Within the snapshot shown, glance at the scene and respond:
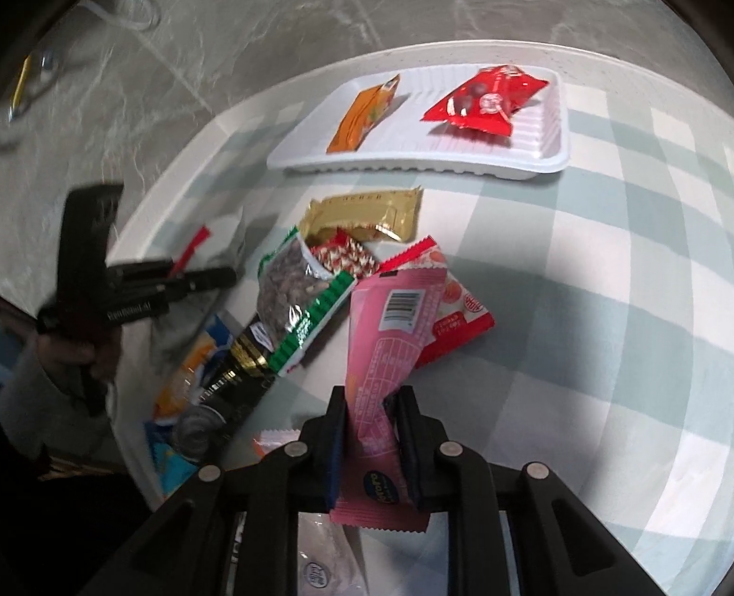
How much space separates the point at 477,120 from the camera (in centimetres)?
17.7

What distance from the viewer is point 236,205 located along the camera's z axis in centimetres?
31.8

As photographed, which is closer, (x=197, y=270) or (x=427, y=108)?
(x=197, y=270)

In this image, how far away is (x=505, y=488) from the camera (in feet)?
0.188

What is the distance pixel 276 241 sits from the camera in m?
0.241

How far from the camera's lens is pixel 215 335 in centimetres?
18.9

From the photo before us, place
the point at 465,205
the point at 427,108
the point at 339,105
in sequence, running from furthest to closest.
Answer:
the point at 339,105
the point at 427,108
the point at 465,205

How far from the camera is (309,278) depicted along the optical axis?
16.1 centimetres

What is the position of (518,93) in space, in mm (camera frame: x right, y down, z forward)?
(130, -182, 178)

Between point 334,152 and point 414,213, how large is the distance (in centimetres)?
14.6

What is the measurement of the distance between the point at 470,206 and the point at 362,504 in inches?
6.97

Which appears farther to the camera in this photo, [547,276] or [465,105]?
[465,105]

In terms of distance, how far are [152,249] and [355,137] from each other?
1.396 ft

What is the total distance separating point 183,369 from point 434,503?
0.197 m

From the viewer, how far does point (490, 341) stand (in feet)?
0.433

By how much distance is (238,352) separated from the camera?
161 millimetres

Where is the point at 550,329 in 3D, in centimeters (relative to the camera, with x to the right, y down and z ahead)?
(9.1, 1.4, 12.1)

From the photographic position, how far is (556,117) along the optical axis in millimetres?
151

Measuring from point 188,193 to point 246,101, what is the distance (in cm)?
21.9

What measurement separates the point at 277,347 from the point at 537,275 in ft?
0.483

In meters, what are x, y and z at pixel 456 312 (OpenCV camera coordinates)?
(0.043, 0.007, 0.134)

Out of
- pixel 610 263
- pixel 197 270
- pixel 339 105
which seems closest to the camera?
pixel 610 263

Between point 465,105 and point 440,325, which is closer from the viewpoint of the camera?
point 440,325
